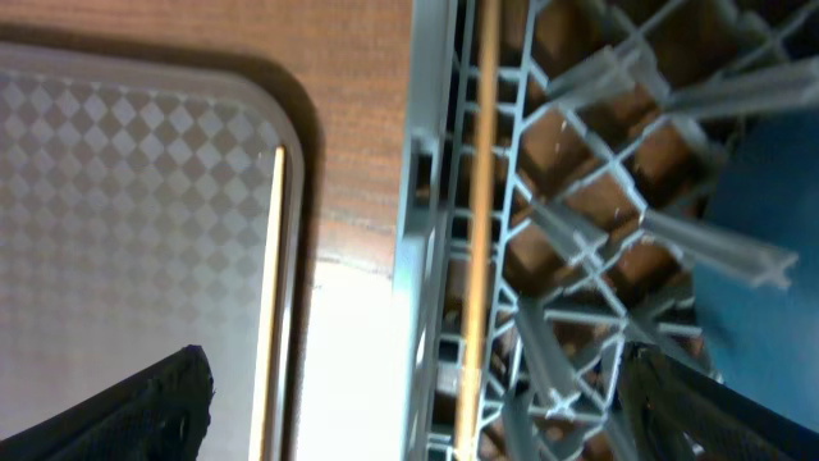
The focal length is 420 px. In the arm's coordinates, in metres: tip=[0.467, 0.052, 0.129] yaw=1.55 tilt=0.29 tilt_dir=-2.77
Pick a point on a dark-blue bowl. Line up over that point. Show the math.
Dark-blue bowl: at (764, 339)
Going straight down, the gripper lands at: (419, 319)
Error right in the image ~ 0.117 m
Error up in the image ~ -0.012 m
Image right, in the arm's axes = (cos(yaw), sin(yaw)) = (cos(1.55), sin(1.55)) = (0.021, 1.000)
Image up, in the arm's axes = (-sin(yaw), cos(yaw)) = (-1.000, 0.021)
Move = error right * image right + error up * image up = 0.117 * (0.021, 1.000) + (-0.012) * (-1.000, 0.021) = (0.014, 0.117) m
Target = tip + move = (0.467, 0.052) + (0.014, 0.117) = (0.481, 0.169) m
Distance to move = sqrt(0.014**2 + 0.117**2) = 0.118 m
Already lined up (within 0.02 m)? 0.118 >= 0.02, so no
